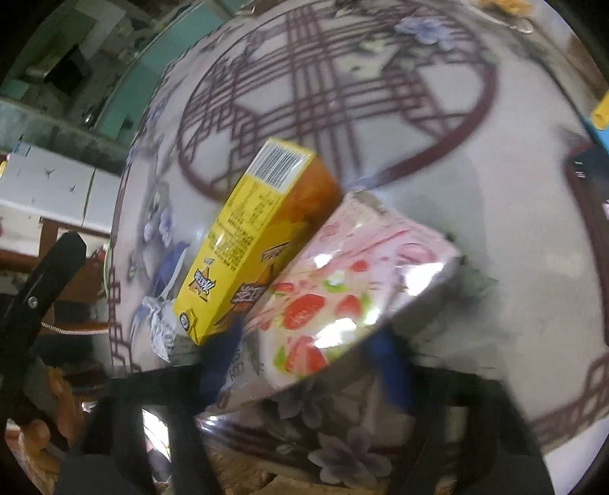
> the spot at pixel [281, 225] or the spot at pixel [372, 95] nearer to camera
spot at pixel [281, 225]
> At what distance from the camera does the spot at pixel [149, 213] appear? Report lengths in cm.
29.3
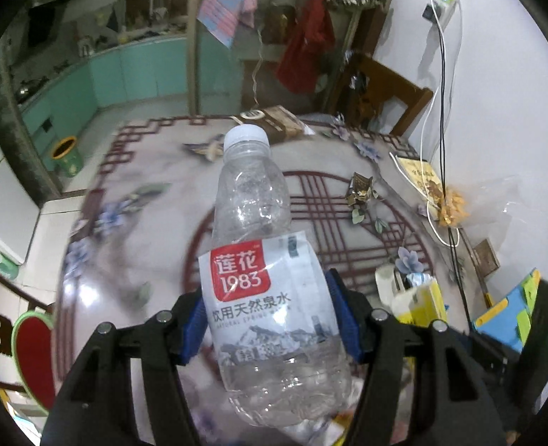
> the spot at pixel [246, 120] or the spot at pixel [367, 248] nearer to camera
spot at pixel [367, 248]
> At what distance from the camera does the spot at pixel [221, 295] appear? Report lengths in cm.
8.8
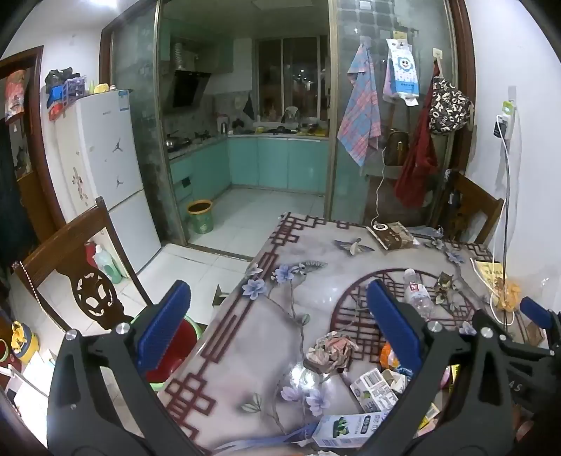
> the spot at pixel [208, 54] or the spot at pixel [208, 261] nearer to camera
spot at pixel [208, 261]
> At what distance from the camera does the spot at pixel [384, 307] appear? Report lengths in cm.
9.3
